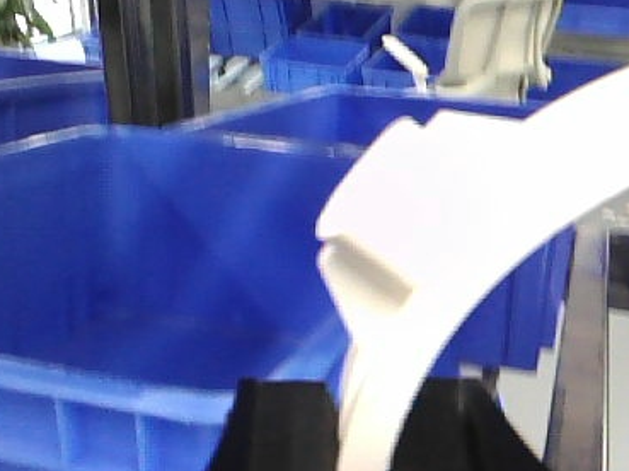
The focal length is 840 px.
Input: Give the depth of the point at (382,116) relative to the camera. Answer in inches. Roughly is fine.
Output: 43
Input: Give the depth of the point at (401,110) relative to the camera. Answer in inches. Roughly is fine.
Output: 42
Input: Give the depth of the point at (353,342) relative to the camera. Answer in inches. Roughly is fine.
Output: 4
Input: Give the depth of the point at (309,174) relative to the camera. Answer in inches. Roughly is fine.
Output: 26
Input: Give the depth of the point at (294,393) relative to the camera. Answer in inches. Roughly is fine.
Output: 4
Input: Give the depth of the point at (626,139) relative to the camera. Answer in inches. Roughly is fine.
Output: 4
